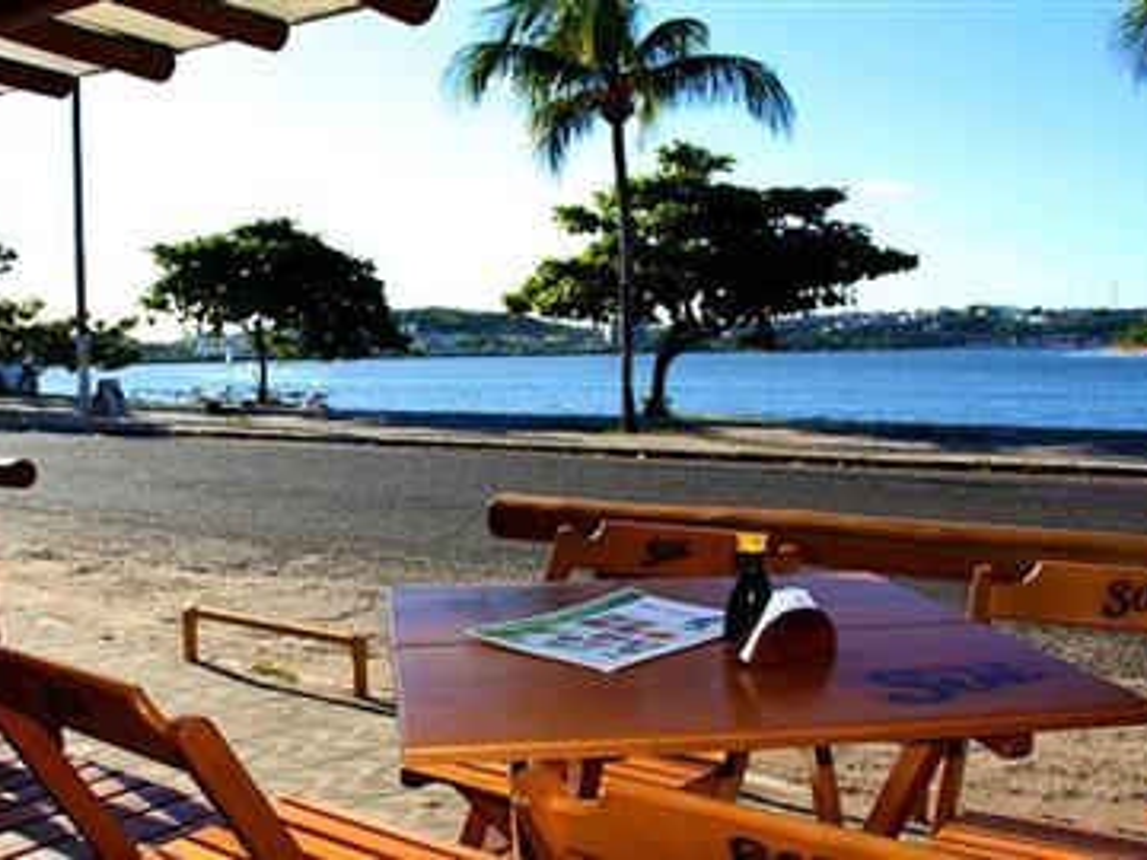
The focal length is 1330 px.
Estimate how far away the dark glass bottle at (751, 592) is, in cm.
271.5
